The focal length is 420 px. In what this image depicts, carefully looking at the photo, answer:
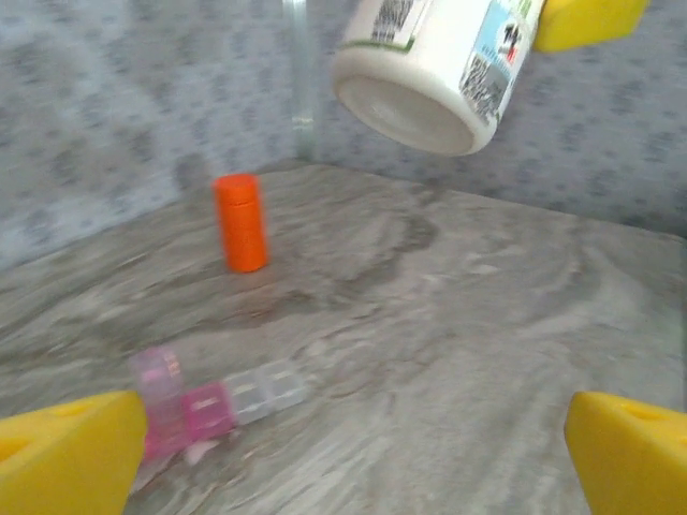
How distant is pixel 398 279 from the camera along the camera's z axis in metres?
0.49

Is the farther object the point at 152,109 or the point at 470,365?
the point at 152,109

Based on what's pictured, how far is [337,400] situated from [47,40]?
0.56m

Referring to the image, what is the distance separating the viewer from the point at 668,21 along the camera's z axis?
538 millimetres

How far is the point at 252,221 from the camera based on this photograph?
48.4 centimetres

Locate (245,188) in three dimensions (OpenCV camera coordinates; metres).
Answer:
(-0.114, -0.077, 0.465)

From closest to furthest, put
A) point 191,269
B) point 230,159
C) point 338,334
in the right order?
point 338,334 → point 191,269 → point 230,159

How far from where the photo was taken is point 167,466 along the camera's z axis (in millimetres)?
292

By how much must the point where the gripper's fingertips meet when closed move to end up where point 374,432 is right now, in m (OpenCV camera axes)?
(0.018, 0.095, 0.219)

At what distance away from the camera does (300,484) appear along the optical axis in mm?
279

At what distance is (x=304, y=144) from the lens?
3.111 ft

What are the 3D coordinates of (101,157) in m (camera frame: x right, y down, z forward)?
(-0.358, -0.146, 0.604)

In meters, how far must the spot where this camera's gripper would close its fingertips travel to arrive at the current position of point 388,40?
0.09

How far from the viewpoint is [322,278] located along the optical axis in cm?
49.5

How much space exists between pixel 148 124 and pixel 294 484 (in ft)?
1.92

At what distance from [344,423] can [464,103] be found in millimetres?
277

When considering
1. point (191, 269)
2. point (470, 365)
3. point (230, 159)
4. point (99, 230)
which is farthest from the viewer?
point (230, 159)

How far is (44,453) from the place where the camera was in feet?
0.21

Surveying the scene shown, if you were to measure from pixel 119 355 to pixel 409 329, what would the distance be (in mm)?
274

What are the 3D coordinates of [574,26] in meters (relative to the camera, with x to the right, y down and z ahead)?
(0.059, -0.060, 0.108)

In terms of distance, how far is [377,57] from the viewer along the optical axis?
9.8 cm

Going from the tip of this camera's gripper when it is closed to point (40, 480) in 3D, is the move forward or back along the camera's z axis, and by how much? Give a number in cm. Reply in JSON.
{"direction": "back", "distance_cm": 2.8}

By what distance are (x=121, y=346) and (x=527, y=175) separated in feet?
2.15

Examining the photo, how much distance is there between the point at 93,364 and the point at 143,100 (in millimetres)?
430

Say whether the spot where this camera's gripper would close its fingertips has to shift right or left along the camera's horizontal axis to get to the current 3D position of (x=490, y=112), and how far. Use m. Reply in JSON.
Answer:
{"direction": "right", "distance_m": 0.034}

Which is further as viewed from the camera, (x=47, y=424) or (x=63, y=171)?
(x=63, y=171)
